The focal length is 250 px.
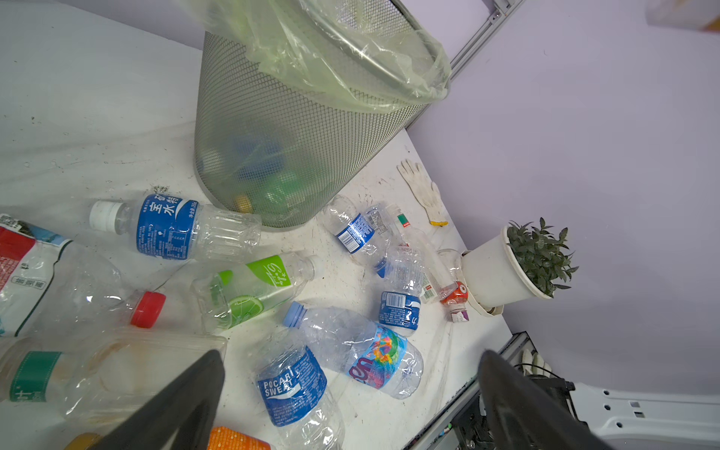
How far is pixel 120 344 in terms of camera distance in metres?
0.210

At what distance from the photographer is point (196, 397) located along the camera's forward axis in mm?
79

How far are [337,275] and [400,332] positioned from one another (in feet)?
0.429

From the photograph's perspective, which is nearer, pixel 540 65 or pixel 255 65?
pixel 255 65

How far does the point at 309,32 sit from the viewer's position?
0.548 feet

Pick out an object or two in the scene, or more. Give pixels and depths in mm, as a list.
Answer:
- plant [503, 273]: 542 mm
- white glove [423, 190]: 729 mm

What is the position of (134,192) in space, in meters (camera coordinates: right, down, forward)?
(-0.269, -0.033, 0.312)

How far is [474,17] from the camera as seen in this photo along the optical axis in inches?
26.89

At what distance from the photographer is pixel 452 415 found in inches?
16.83

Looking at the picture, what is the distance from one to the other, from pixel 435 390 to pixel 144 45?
728mm

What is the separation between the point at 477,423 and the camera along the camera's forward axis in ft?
1.421

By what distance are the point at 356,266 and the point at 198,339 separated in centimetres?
27.0

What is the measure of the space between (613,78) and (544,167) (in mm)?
201

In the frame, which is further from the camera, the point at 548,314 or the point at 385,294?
the point at 548,314

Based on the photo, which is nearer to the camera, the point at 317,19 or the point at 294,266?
the point at 317,19

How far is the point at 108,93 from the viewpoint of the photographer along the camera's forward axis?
35.1cm

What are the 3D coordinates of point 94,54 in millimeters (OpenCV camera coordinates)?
(-372, -224, 364)

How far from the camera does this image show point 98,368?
0.650 feet
